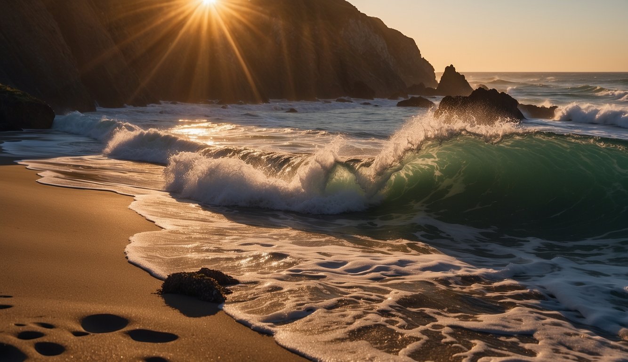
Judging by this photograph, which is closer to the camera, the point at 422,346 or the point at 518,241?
the point at 422,346

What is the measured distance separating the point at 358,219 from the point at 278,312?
500 centimetres

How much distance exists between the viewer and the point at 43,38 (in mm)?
29688

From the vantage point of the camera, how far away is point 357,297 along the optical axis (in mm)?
4746

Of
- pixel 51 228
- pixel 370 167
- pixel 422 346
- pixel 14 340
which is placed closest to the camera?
pixel 14 340

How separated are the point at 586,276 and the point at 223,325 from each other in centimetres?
410

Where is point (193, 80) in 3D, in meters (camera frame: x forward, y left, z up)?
(47.50, 10.39, 8.64)

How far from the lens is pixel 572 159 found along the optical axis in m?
11.4

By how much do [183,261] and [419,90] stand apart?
69938 millimetres

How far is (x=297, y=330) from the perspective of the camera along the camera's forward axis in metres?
3.92

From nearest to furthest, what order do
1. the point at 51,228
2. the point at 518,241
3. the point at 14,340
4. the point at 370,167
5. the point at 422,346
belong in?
the point at 14,340, the point at 422,346, the point at 51,228, the point at 518,241, the point at 370,167

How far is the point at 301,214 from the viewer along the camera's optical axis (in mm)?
9227

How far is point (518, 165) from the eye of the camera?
446 inches

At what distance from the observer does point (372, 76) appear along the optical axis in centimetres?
6838

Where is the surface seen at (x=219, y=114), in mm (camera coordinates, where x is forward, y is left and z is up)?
(35375, 6105, 4257)

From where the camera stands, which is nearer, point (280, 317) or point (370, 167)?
point (280, 317)

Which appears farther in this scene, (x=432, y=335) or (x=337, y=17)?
(x=337, y=17)

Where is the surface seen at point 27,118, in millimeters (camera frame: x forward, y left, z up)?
(20328, 10611, 2324)

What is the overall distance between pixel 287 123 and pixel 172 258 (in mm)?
23815

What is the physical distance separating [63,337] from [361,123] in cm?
2705

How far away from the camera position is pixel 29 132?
19.5 m

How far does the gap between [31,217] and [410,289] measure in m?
4.49

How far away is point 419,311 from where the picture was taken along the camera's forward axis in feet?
14.8
